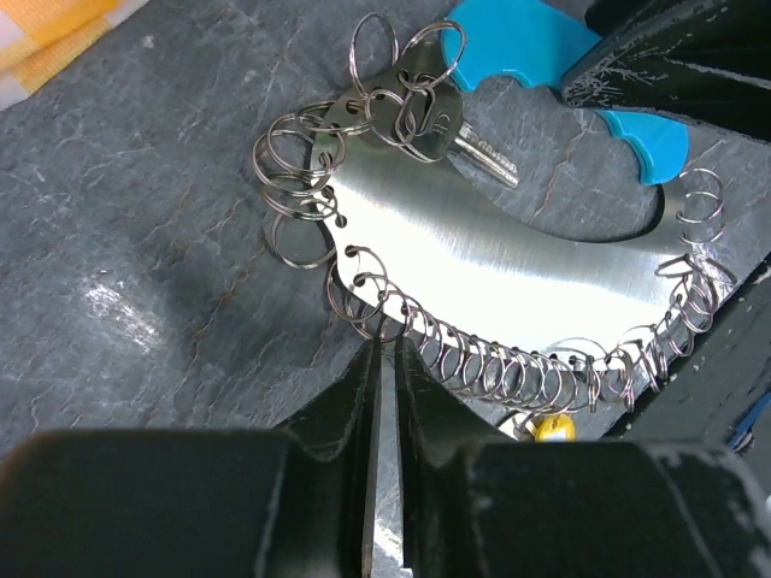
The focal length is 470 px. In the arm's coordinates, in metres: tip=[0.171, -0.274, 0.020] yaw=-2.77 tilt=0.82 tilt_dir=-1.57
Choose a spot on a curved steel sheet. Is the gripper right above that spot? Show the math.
Curved steel sheet: at (482, 258)
Spot straight below the gripper: (376, 342)
Offset right in the image ≈ 0.040 m
Offset up in the image ≈ 0.026 m
Image right, in the arm's axes = (cos(yaw), sin(yaw)) = (cos(-2.77), sin(-2.77)) = (-0.932, -0.363)
Image up, in the arm's axes = (-sin(yaw), cos(yaw)) = (0.363, -0.932)
Move = offset right × image right + offset up × image up = 0.040 × (-0.932, -0.363) + 0.026 × (0.363, -0.932) = (-0.028, -0.039) m
Target = tip + move = (0.171, -0.274) + (-0.028, -0.039) = (0.143, -0.313) m
Length of the move = √((-0.028)² + (-0.039)²) = 0.048 m
Lined up (within 0.02 m)? 0.048 ≥ 0.02, so no
